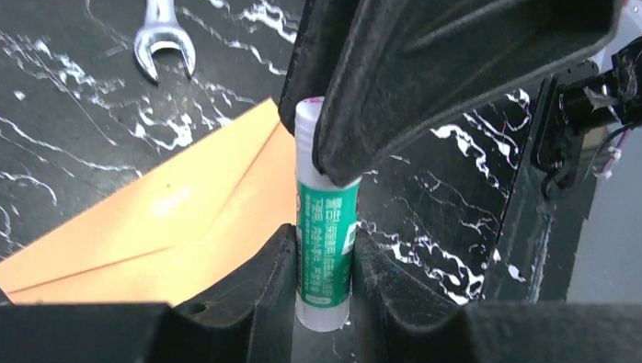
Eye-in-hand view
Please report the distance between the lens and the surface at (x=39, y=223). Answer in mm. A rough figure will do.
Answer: I'd estimate 254 millimeters.
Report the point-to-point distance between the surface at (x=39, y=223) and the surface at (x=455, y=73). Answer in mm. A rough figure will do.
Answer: Estimated: 269 millimeters.
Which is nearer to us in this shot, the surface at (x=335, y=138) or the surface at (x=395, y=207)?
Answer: It looks like the surface at (x=335, y=138) is nearer.
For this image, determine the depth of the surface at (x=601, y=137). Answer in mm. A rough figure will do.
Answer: Around 503 millimeters.
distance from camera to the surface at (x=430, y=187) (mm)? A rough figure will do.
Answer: Depth: 390 millimeters.
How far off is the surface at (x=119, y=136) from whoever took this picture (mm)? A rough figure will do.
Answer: It's about 282 millimeters away.
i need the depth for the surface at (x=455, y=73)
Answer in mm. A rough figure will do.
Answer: Somewhere near 101 millimeters.
